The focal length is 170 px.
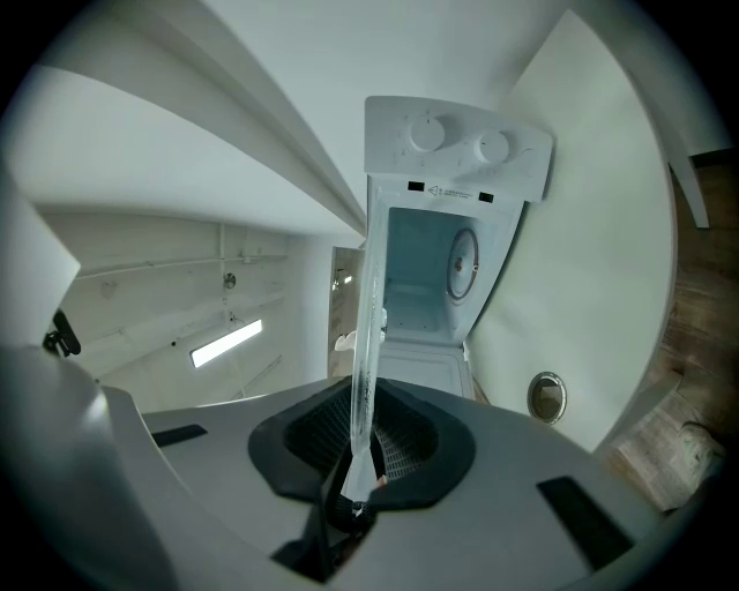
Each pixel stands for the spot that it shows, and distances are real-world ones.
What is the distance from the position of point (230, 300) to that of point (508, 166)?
2.85 meters

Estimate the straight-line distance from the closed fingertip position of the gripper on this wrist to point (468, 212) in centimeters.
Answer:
24.9

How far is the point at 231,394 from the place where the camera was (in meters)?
2.26

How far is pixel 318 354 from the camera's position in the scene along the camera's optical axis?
3472 millimetres

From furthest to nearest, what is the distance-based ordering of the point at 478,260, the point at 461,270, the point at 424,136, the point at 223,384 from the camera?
the point at 223,384 > the point at 461,270 > the point at 478,260 > the point at 424,136

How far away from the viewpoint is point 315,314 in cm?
327.3

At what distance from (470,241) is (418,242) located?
0.16m

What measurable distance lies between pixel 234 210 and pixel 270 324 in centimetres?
263.6

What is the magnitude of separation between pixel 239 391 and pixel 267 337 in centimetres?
116.5

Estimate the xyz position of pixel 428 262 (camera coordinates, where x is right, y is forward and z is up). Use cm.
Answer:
(17.4, 50.4, 9.6)

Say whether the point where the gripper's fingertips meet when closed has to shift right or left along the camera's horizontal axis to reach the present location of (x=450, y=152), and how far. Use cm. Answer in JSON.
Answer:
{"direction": "right", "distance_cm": 9.5}

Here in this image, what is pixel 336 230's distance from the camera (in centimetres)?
209.9

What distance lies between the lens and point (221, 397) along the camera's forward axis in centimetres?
202.1

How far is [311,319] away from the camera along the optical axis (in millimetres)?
3311

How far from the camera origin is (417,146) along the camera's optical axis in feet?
0.48

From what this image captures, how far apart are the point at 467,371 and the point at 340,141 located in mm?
854

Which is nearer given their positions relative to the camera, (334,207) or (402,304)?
(402,304)

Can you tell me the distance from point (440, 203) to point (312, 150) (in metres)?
0.72

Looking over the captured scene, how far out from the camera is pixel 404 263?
1.739 feet

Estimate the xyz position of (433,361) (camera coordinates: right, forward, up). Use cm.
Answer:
(13.7, 35.6, -14.7)

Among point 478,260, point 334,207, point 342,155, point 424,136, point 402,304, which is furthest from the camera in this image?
point 334,207

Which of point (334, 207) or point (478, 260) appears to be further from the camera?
point (334, 207)

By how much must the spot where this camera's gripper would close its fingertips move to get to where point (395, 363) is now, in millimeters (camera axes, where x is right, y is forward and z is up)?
(59, 251, -94)

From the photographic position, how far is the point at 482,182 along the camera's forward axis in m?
0.17

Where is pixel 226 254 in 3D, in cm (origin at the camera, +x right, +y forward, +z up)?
(-174.7, 173.9, 48.8)

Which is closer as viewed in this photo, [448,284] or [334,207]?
[448,284]

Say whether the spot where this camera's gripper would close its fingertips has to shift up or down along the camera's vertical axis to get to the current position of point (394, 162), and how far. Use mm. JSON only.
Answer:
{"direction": "up", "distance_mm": 204}
